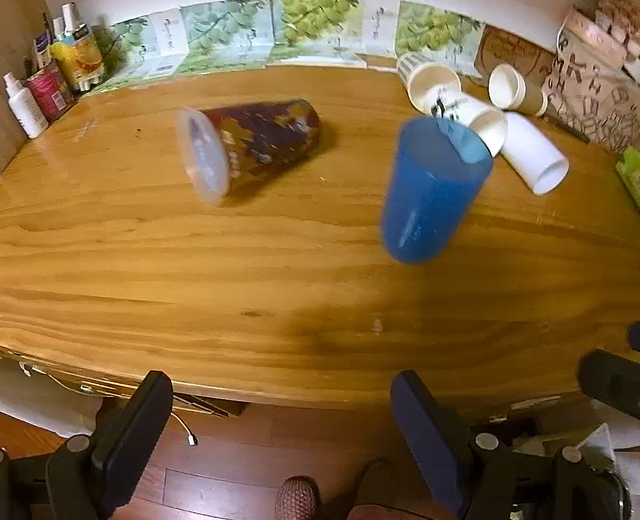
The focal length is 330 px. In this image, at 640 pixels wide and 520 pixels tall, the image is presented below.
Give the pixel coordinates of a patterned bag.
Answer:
(598, 81)

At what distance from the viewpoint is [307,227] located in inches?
10.66

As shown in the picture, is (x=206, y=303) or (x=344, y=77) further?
(x=344, y=77)

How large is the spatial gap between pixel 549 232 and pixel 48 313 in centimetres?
50.1

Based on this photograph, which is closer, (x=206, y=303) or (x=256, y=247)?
(x=206, y=303)

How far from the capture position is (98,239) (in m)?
0.258

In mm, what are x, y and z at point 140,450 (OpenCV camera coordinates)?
(-49, 53, 71)

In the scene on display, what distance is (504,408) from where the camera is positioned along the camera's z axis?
22.1cm

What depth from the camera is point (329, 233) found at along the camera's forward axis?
269 millimetres

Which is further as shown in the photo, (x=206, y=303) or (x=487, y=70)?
(x=487, y=70)

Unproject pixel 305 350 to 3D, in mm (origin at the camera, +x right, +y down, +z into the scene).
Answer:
(-9, 61, 217)

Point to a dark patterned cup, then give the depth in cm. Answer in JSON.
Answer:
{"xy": [251, 145], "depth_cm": 24.1}

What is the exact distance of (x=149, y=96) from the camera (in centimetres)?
39.8

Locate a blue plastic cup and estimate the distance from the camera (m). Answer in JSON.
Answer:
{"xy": [432, 188], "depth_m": 0.179}

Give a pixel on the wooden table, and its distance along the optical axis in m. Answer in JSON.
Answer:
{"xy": [224, 273], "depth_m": 0.245}

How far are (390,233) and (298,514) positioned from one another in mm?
778

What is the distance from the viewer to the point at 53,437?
0.718 meters

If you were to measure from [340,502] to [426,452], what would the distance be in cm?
88.5

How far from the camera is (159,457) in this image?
741 millimetres

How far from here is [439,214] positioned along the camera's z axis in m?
0.199

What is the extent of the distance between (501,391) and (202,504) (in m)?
0.880
